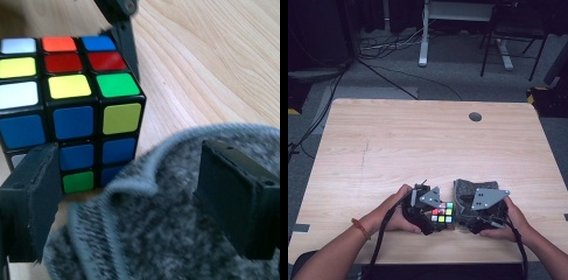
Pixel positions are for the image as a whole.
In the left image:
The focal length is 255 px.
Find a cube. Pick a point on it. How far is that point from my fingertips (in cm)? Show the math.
Where the fingertips would meet: at (128, 154), depth: about 11.2 cm
Cube: at (71, 99), depth: about 8.0 cm
Ahead = object depth - fingertip depth = 8.0 - 11.2 = -3.2 cm
Right of the fingertips: about -2.0 cm
Down from the fingertips: about -1.9 cm
Total distance = sqrt(ahead^2 + right^2 + down^2) = sqrt((-3.2)^2 + (-2.0)^2 + (-1.9)^2) = 4.2 cm
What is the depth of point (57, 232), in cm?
12.8
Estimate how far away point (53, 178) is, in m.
0.082
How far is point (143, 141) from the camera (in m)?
0.167
